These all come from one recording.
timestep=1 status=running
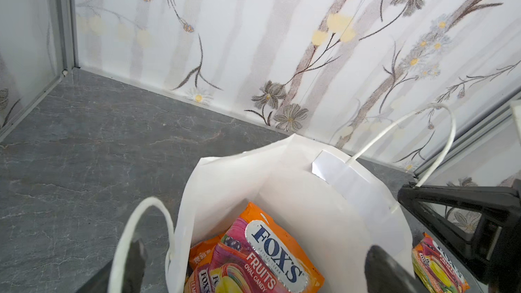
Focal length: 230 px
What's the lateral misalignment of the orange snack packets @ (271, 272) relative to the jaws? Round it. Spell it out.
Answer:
Two centimetres to the right
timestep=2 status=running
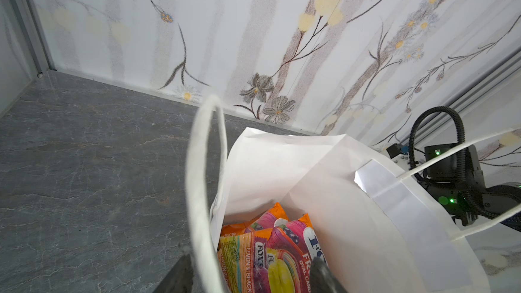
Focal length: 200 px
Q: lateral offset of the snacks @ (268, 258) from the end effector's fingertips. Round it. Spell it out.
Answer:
Two centimetres to the right
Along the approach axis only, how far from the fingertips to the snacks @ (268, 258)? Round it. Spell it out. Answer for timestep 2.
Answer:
Nine centimetres
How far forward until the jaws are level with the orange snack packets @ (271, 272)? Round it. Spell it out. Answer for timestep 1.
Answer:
Twelve centimetres
